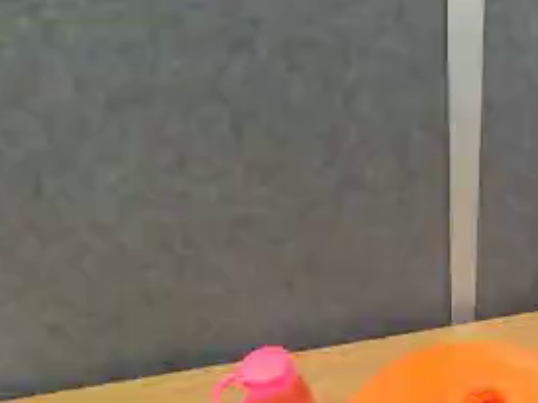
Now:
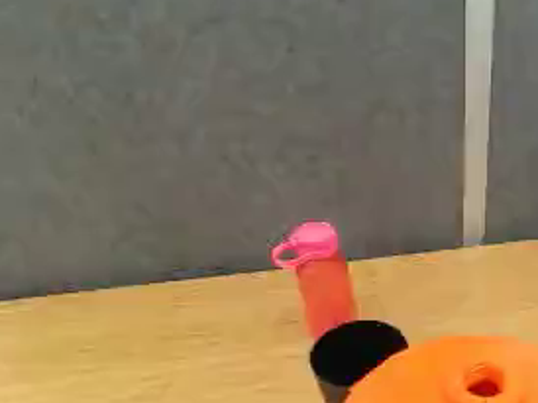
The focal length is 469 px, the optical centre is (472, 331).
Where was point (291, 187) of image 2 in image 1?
[248, 273]
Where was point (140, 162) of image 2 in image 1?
[61, 258]
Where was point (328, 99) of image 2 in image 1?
[286, 178]
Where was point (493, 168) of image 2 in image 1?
[484, 239]
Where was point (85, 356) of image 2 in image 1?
out of view
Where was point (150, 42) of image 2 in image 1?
[58, 126]
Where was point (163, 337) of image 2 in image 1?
out of view
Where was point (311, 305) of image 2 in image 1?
out of view
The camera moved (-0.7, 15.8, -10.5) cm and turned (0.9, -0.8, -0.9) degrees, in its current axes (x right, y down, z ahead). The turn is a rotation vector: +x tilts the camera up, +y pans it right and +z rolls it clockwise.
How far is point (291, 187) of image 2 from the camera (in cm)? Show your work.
Same point in image 1: (248, 273)
Lens distortion: small
Without the rotation = (248, 273) rotated by (-0.9, 0.8, 0.9) degrees = (257, 277)
Disparity in y = 277 - 187 = 90 px
Pixels from centre = 277 - 331 = -54 px
Depth = (focal length * move down - pixels from centre * move ahead) / disparity = (469 * 15.8 - (-54) * (-10.5)) / 90 = (7410.2 - 567) / 90 = 6843.2 / 90 = 76.0 cm
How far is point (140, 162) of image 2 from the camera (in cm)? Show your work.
Same point in image 1: (61, 258)
Lens distortion: too large to triangulate
Depth by eye ~ 67.5 cm
